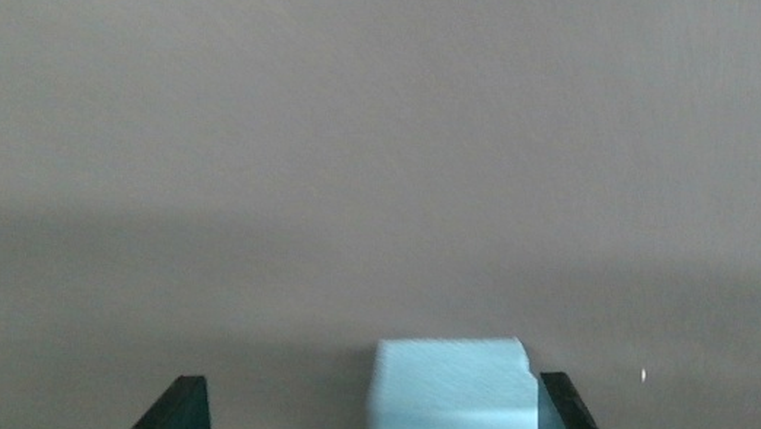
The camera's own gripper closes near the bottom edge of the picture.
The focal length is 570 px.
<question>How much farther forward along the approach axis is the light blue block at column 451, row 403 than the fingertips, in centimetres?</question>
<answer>4.7 cm</answer>
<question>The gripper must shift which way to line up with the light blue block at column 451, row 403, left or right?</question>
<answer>right</answer>
